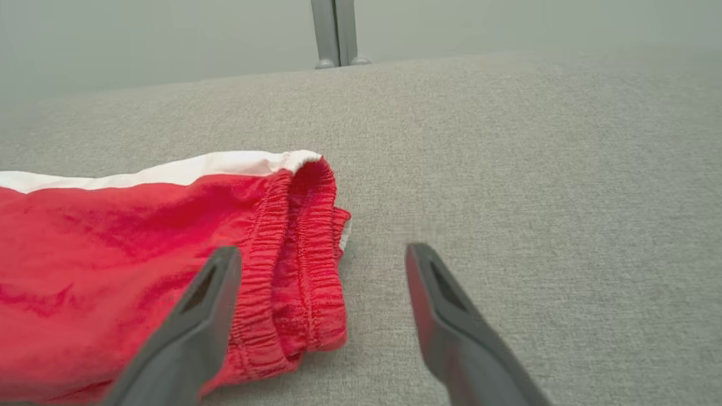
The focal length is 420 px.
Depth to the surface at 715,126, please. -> 30.8 centimeters.
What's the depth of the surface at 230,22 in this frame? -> 73.7 centimeters.
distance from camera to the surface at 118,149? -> 33.5 centimeters.
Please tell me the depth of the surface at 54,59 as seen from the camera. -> 77.3 centimeters.
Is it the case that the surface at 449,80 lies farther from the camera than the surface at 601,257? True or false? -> True.
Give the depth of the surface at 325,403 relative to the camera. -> 17.8 centimeters.
